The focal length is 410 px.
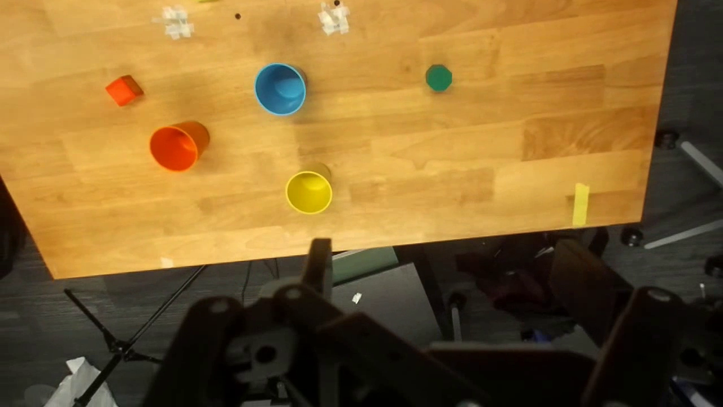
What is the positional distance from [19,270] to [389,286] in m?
1.601

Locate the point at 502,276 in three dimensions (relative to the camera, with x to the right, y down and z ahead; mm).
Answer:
(478, 240, 1415)

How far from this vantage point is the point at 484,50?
67.3cm

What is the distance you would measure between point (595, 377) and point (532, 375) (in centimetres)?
1.4

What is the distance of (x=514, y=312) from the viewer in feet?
4.714

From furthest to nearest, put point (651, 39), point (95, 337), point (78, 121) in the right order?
point (95, 337)
point (78, 121)
point (651, 39)

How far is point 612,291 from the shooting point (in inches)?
4.94

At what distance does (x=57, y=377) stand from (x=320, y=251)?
96.41 inches

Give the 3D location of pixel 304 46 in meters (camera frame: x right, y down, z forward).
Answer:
(-0.094, -0.260, 0.678)

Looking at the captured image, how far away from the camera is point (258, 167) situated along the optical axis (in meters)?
0.767

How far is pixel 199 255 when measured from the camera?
0.850 meters

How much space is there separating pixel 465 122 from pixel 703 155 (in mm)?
1210

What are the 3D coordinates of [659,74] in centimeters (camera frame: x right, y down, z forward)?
(48.8, -21.6, 68.2)

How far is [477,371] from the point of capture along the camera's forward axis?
0.089 m

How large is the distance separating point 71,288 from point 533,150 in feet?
6.242

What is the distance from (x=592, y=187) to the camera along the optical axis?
76.9 cm

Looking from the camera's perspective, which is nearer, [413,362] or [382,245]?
[413,362]

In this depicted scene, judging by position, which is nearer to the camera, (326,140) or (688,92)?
(326,140)

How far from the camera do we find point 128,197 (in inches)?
31.52

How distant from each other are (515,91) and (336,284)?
0.731 meters

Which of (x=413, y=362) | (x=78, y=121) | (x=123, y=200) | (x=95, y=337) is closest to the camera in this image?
(x=413, y=362)

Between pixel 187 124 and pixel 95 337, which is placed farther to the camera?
pixel 95 337

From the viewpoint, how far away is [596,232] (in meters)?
1.609
